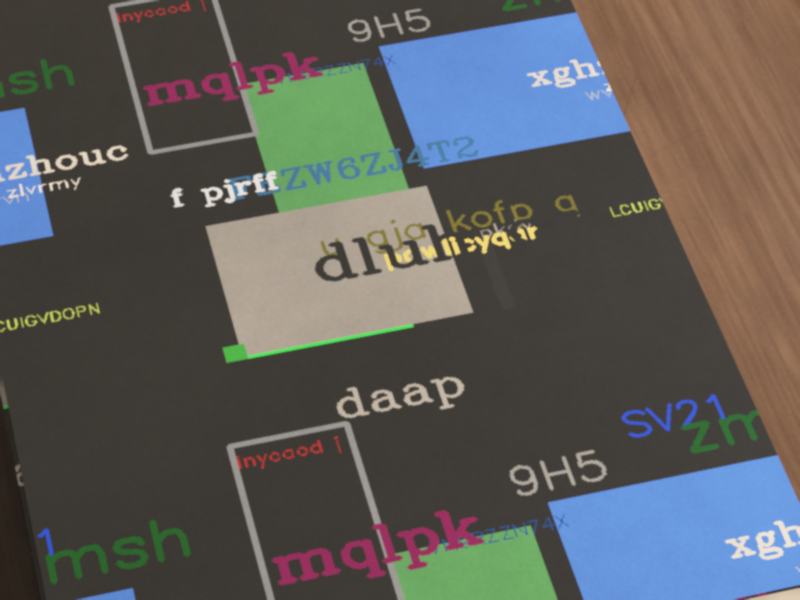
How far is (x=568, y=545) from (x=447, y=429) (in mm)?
38

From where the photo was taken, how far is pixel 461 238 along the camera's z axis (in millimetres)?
559

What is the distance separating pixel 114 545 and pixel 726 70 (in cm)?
22.7

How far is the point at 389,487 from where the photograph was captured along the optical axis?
51.2 centimetres

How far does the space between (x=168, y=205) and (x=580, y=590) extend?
13.7 cm

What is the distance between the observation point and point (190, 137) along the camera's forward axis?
1.905ft

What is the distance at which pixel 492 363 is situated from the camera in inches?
21.05

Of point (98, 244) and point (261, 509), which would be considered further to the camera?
point (98, 244)

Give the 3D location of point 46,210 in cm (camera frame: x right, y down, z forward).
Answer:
(-7.9, -2.0, 56.5)

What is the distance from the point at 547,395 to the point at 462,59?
0.105 m

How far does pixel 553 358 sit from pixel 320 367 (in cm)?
4.9

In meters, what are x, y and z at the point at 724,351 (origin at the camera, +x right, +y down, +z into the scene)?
(0.069, 0.011, 0.537)

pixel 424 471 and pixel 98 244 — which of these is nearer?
pixel 424 471

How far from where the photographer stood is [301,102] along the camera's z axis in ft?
1.931

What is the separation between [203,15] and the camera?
0.609 meters

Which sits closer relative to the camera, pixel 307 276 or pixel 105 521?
pixel 105 521

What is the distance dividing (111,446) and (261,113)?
0.103m

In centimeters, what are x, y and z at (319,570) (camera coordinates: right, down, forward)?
(-1.6, 5.3, 49.9)

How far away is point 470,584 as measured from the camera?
1.628 ft

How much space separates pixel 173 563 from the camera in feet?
1.640

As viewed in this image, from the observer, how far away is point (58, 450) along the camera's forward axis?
0.519 m
